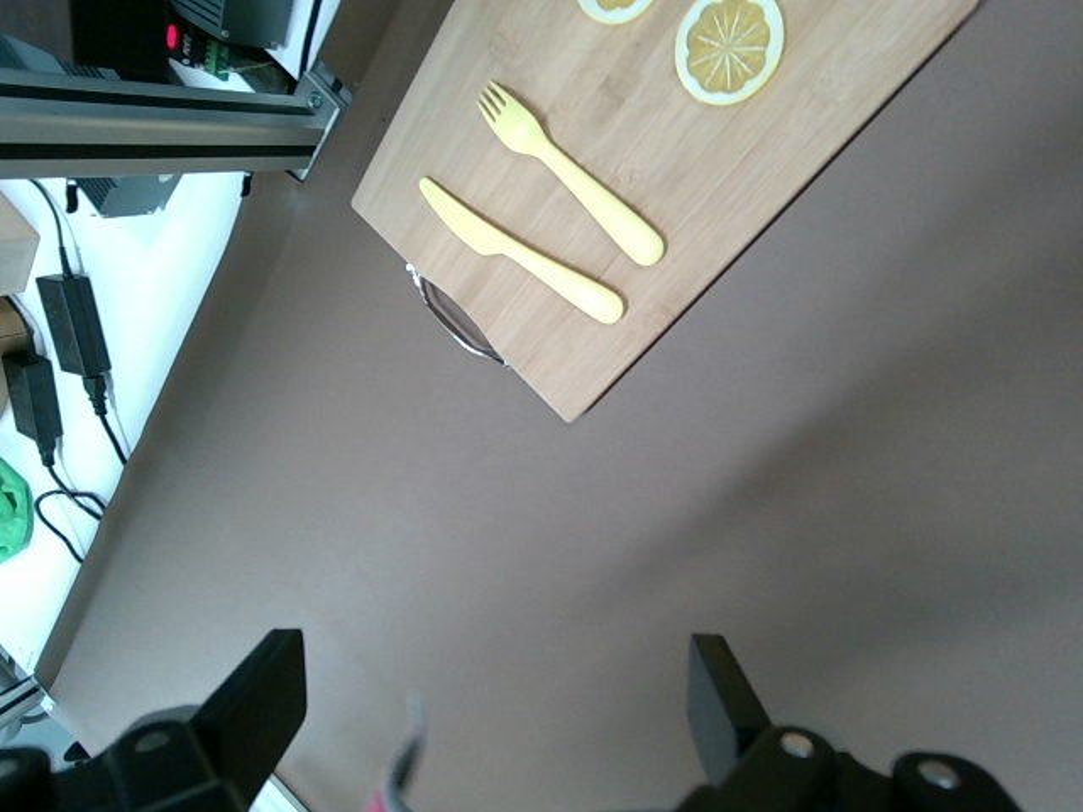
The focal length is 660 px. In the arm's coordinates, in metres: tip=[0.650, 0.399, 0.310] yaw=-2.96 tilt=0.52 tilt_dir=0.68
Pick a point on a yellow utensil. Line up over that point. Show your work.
Yellow utensil: at (513, 122)
Spot straight below the gripper: (737, 350)
Offset right in the image ~ -0.149 m
Offset up in the image ~ 0.140 m
Image right, in the arm's axes = (cos(yaw), sin(yaw)) = (cos(-2.96), sin(-2.96)) = (-0.984, -0.181)
Image up, in the arm's axes = (-sin(yaw), cos(yaw)) = (0.181, -0.984)
Move = offset right * image right + offset up * image up = -0.149 * (-0.984, -0.181) + 0.140 * (0.181, -0.984) = (0.172, -0.111) m
Target = tip + move = (0.650, 0.399) + (0.172, -0.111) = (0.822, 0.288) m
Distance to move = sqrt(0.172**2 + (-0.111)**2) = 0.205 m
Lined up already (within 0.02 m)? 0.205 >= 0.02, so no
